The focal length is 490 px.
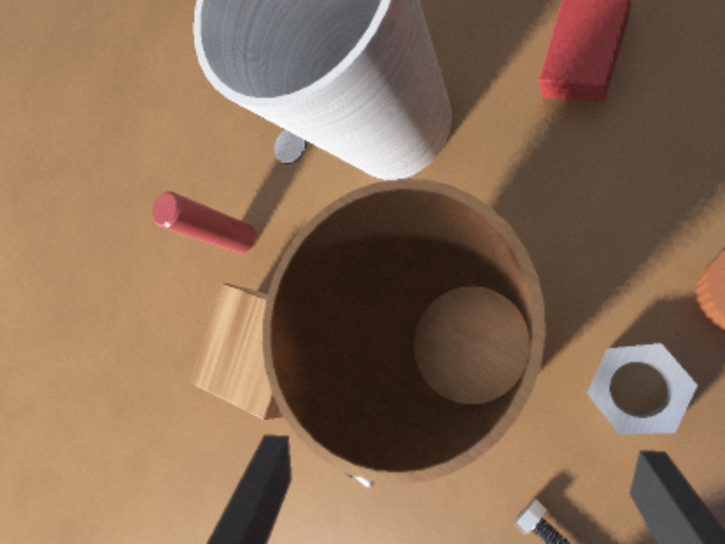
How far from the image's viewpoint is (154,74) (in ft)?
1.138

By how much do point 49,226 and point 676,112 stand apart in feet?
1.276

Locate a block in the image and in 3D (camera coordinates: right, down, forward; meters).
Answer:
[237,354], at (-0.059, 0.041, 0.241)

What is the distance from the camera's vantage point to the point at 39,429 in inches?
13.28

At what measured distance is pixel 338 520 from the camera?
9.00 inches

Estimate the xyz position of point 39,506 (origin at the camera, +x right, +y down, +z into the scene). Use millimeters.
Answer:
(-209, 155, 324)

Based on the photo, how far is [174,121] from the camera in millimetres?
331

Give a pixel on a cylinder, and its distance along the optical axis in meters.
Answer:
(202, 223), 0.248 meters

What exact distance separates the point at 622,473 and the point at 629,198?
0.112 m

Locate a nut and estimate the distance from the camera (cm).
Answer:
[676, 390], 16.2 cm

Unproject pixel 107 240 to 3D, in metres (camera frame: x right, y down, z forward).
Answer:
(-0.164, -0.018, 0.339)

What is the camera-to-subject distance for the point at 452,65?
0.248m

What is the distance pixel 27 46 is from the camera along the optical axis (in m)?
0.420

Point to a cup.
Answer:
(403, 331)

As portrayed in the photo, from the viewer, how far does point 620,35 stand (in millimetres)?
204

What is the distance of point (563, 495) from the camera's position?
186mm
